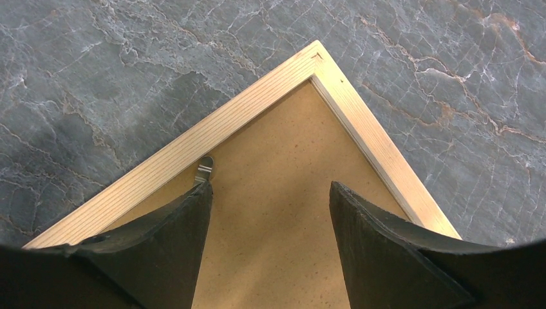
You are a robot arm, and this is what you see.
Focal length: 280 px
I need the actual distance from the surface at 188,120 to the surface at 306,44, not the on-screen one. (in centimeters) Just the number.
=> 9.1
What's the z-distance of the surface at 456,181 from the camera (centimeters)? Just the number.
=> 19.6
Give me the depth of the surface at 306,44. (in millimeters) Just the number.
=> 182
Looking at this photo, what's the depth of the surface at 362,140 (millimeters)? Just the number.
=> 169
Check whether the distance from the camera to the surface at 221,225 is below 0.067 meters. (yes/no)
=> No
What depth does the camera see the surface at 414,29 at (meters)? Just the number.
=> 0.197
